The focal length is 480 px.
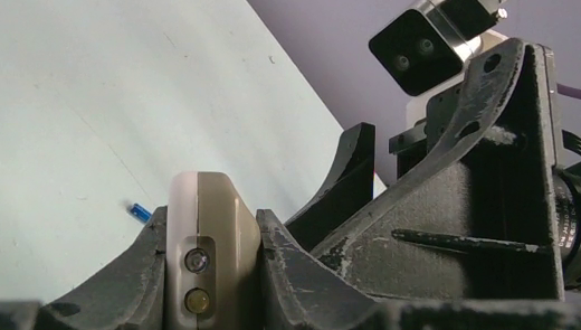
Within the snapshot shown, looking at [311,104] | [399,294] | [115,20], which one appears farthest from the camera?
[311,104]

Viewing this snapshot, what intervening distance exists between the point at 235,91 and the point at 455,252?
54.7cm

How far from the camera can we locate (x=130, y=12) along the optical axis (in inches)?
23.91

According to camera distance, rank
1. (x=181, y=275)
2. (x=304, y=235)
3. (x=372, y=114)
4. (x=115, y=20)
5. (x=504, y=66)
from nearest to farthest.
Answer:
(x=181, y=275), (x=504, y=66), (x=304, y=235), (x=115, y=20), (x=372, y=114)

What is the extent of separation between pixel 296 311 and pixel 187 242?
3.4cm

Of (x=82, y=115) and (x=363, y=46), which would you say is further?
(x=363, y=46)

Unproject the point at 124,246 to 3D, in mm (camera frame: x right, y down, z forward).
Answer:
(-156, 76, 434)

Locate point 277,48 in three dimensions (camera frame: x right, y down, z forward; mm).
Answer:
(-25, -200, 829)

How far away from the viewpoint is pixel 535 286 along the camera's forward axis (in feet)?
0.536

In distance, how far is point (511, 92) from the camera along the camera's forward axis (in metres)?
0.178

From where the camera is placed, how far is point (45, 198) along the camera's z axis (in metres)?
0.401

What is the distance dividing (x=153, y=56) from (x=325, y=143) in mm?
310

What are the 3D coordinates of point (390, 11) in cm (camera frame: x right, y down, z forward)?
(15.6, -24.4, 78.8)

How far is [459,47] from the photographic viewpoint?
0.803ft

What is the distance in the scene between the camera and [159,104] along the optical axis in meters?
0.559

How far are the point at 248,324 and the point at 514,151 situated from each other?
0.399 ft

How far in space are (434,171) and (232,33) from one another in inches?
25.20

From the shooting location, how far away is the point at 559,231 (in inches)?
8.32

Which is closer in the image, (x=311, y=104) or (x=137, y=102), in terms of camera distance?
(x=137, y=102)

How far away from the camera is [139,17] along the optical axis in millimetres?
614

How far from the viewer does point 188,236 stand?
0.101 metres

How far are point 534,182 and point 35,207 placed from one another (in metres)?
0.373

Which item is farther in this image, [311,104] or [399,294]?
[311,104]
